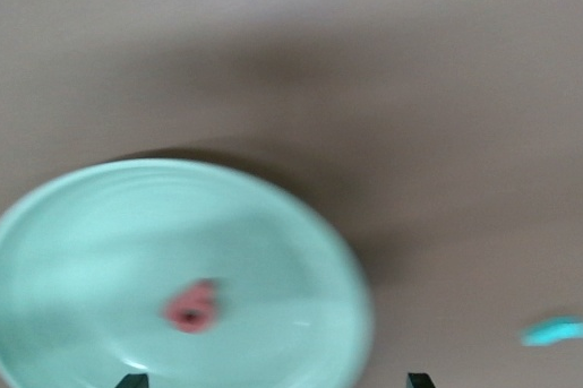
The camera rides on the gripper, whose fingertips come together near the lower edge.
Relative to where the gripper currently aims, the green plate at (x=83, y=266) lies 107mm to the left and 31mm up.
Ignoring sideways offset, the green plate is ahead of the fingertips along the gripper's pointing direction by 67mm.
